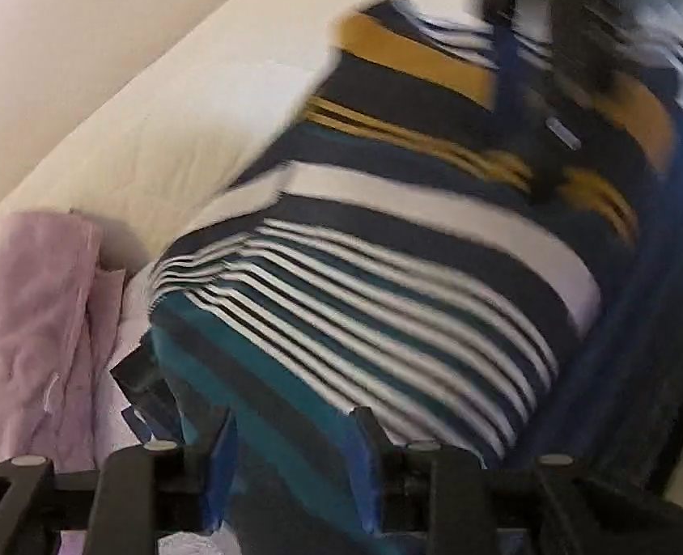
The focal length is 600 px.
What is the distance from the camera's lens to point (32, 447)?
0.467 m

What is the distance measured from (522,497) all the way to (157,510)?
0.058 meters

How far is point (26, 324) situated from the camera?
53.4 cm

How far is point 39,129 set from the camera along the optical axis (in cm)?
82.5

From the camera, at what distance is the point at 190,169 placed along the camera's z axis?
2.228 ft

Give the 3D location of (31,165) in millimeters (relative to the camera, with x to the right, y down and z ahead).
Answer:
(-491, -182, 857)

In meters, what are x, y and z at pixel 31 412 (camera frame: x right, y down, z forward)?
(-0.276, 0.120, 0.479)

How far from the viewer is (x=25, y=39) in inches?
28.70

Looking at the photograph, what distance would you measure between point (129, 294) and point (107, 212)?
13.3cm

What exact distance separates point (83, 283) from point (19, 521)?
57.8cm

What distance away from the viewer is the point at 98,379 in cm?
57.1

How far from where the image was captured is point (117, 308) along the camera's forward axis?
0.632 metres

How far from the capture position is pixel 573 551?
69 mm

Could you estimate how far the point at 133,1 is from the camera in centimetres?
74.1

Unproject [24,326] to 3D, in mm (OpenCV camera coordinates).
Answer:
(-311, 47, 533)

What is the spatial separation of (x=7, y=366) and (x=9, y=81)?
49.5 centimetres

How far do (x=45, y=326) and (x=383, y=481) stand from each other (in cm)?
53.0

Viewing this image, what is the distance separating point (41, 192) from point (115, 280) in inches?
8.97
